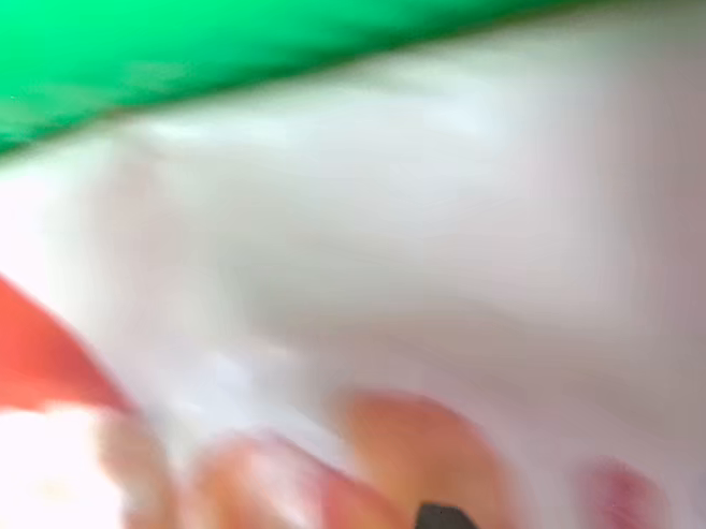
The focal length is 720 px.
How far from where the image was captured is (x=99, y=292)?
11.4cm

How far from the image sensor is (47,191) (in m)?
0.108

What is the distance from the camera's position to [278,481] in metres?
0.132

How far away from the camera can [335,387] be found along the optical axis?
12.9 centimetres

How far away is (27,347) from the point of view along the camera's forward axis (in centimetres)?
11.7

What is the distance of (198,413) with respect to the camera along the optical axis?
0.420 feet

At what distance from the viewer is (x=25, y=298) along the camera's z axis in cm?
11.3

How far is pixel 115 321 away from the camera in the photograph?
0.384 ft
